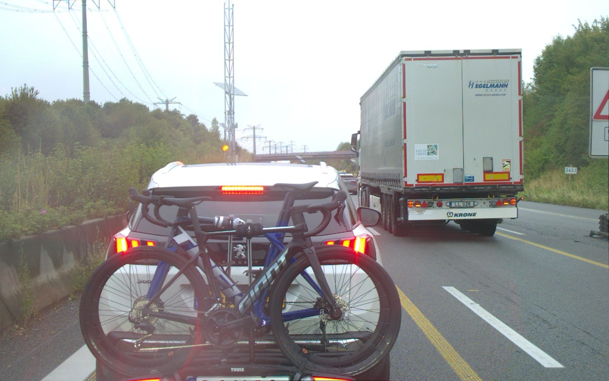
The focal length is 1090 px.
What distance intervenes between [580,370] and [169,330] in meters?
3.80

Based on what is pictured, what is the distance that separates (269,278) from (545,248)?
16.6 meters

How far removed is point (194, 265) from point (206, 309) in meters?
0.40

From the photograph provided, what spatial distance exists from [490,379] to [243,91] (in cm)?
5752

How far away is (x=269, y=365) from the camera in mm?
5530

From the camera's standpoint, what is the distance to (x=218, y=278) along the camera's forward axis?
18.7ft

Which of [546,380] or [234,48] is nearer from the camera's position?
[546,380]

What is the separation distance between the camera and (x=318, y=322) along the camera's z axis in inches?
225

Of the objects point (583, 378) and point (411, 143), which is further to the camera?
point (411, 143)

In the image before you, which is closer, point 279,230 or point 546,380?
point 279,230

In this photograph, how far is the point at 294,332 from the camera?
243 inches

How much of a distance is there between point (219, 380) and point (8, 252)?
18.6ft

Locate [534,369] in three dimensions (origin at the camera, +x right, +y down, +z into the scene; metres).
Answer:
(1.80, 1.41, 8.43)

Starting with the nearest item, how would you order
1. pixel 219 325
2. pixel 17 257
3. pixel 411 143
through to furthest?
1. pixel 219 325
2. pixel 17 257
3. pixel 411 143

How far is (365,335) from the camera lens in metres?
6.10

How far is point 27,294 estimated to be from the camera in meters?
10.9

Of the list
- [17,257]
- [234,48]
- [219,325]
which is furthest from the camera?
[234,48]

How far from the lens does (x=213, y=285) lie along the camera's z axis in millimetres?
5959

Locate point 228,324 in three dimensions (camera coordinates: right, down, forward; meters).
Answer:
(-0.38, 0.70, 5.52)

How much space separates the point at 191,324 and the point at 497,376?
3034mm

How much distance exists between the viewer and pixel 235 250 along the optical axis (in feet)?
19.3

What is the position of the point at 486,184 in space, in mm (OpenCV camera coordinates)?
(3819, -51, 22566)

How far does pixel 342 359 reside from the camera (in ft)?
19.9
